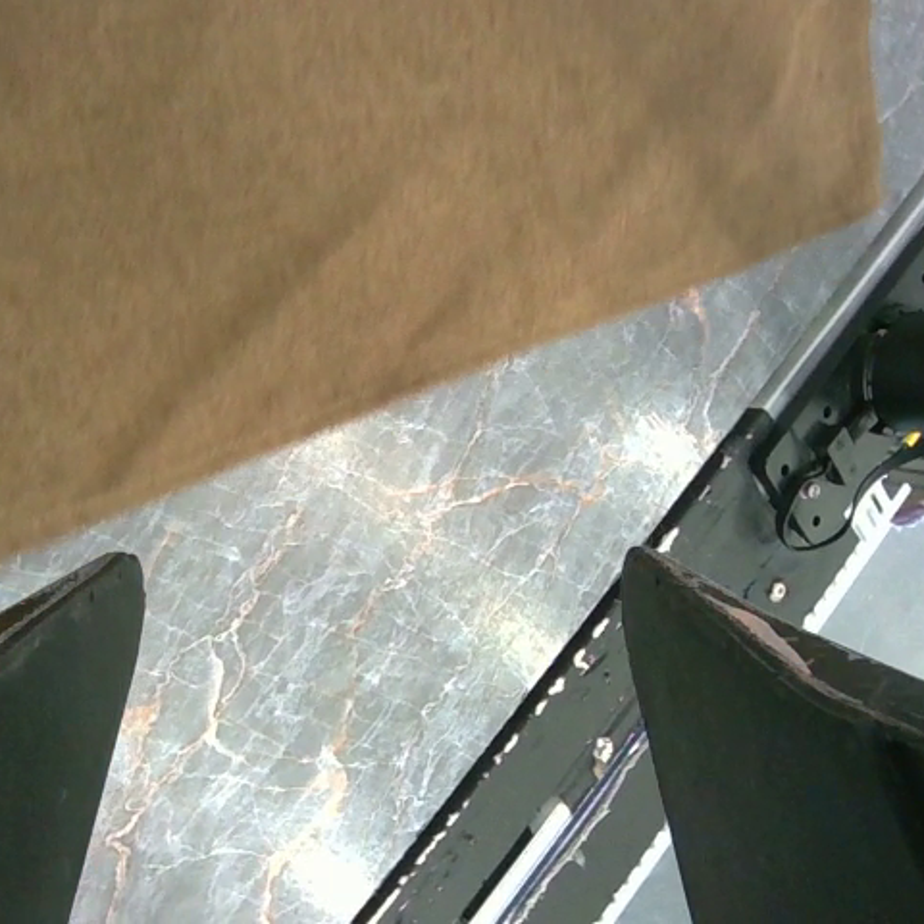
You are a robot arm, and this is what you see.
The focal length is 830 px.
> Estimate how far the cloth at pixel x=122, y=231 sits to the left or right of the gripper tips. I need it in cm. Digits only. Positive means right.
-8.2
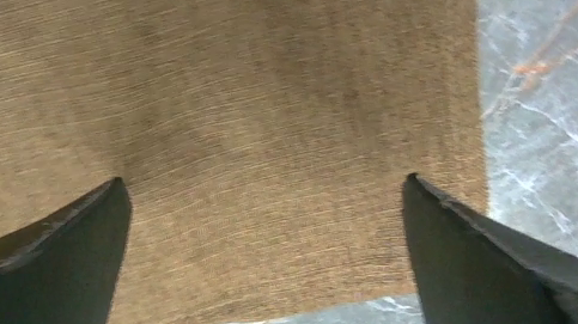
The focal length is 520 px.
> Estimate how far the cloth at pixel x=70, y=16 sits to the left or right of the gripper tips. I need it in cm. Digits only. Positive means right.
-5.4
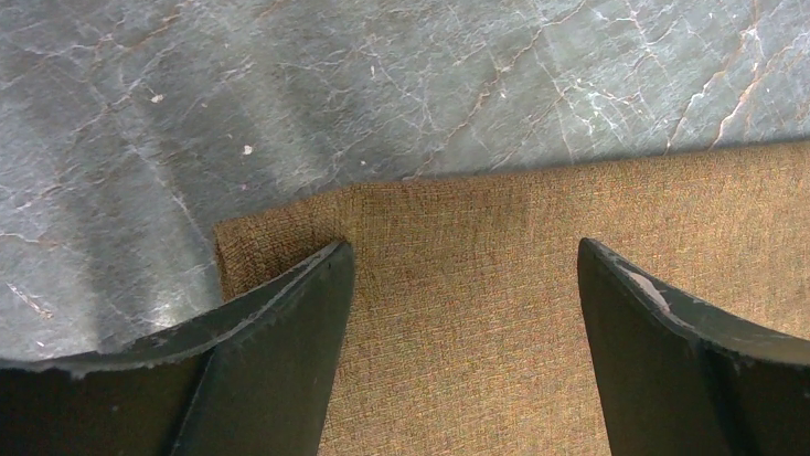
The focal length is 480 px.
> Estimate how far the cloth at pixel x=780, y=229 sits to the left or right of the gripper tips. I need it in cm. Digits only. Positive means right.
16.0
